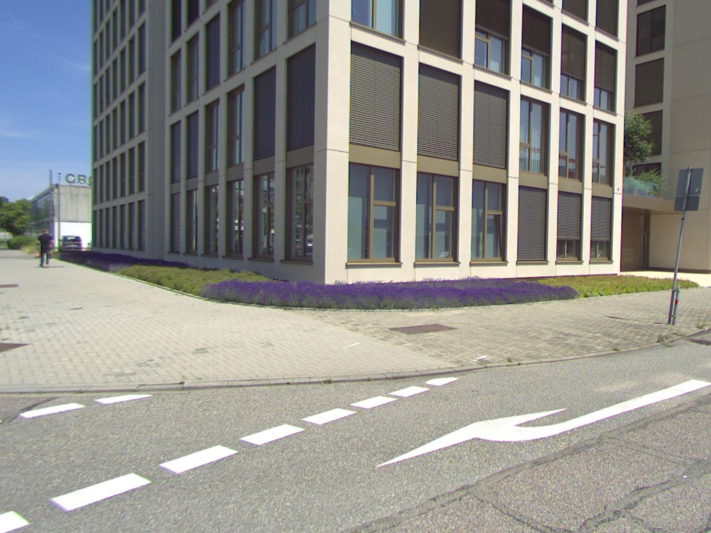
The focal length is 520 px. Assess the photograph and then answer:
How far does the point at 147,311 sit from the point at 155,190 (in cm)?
2316

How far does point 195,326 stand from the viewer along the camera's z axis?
991 cm

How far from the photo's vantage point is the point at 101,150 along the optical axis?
44.0 m

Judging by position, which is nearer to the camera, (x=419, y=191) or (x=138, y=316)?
(x=138, y=316)

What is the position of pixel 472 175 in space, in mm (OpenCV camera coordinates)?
(4289, -3180, 18805)

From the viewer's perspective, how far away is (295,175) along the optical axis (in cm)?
1802

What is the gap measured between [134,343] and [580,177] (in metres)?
20.7

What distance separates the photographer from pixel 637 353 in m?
8.35

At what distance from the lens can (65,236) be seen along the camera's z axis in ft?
198

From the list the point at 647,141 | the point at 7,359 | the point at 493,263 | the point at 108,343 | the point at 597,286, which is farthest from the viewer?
the point at 647,141

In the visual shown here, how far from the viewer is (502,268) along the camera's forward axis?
19.9 meters

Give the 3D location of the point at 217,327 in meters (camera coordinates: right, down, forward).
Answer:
(-2.48, 1.06, 9.85)

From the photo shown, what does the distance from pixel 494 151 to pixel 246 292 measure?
11.5 meters

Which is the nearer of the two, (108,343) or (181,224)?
(108,343)

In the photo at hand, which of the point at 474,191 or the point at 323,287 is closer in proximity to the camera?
the point at 323,287

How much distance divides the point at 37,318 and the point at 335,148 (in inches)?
334

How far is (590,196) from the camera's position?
23205 millimetres

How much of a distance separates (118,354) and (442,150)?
13.3 m

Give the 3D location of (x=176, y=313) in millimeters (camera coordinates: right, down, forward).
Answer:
(-3676, 945, 11341)

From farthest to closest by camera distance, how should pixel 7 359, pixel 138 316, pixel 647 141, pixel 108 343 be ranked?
pixel 647 141
pixel 138 316
pixel 108 343
pixel 7 359

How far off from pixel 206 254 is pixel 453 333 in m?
17.4

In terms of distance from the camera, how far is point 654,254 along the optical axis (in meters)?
34.8

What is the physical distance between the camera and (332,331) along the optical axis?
9575 millimetres
